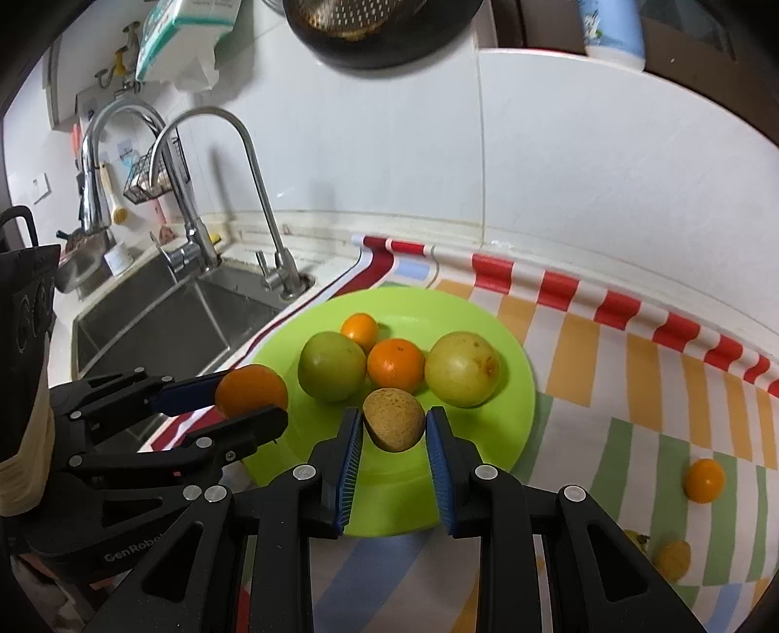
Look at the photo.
Query: Toward the big orange at (251, 390): must the lime-green plate at (507, 429) shift left or right in the frame?
Result: left
Query: For grasp planning: is the width of the brown kiwi-like fruit at (395, 419) less than 0.038 metres?
Result: Yep.
Query: Measured from the camera's view, what's the offset of the lime-green plate at (507, 429) from the brown kiwi-like fruit at (395, 419) in left/right, up/down and forward/back? I need it in m.
Result: right 0.070; down 0.025; forward 0.055
